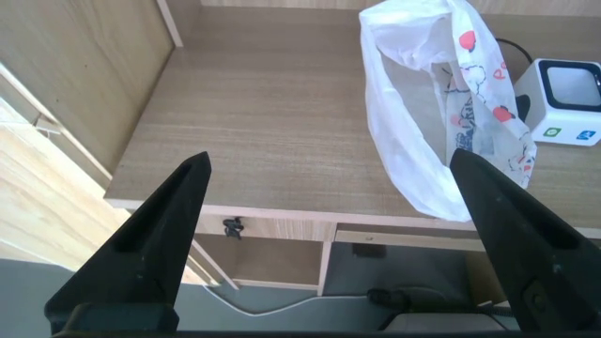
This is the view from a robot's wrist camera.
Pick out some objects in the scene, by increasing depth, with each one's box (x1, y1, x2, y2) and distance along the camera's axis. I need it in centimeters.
1. white electronic device: [515, 59, 601, 146]; 43.3 cm
2. white plastic bag: [360, 0, 536, 222]; 52.4 cm

